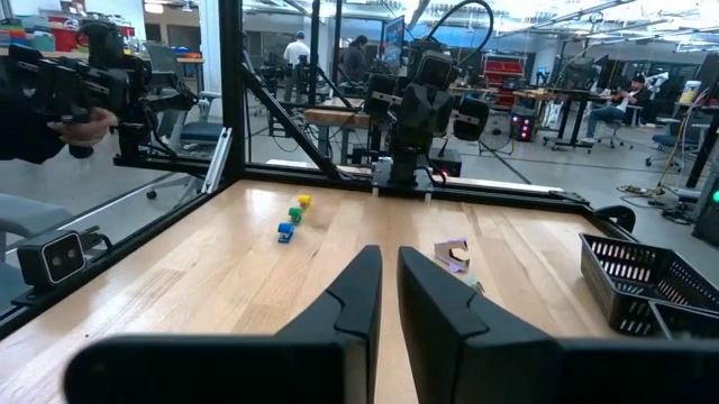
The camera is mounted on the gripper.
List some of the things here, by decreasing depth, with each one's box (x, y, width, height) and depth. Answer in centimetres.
- wooden workbench: [512, 90, 41, 11], 428.3 cm
- office chair: [645, 113, 66, 60], 380.8 cm
- black computer tower: [692, 174, 27, 73], 288.2 cm
- wooden workbench: [304, 98, 67, 30], 194.5 cm
- green toy block: [289, 208, 14, 16], 58.0 cm
- blue toy block: [277, 222, 18, 22], 52.1 cm
- black plastic basket: [580, 235, 139, 102], 48.3 cm
- wooden workbench: [0, 181, 615, 223], 47.5 cm
- black camera: [17, 230, 70, 60], 35.9 cm
- black plastic basket: [649, 302, 70, 38], 34.2 cm

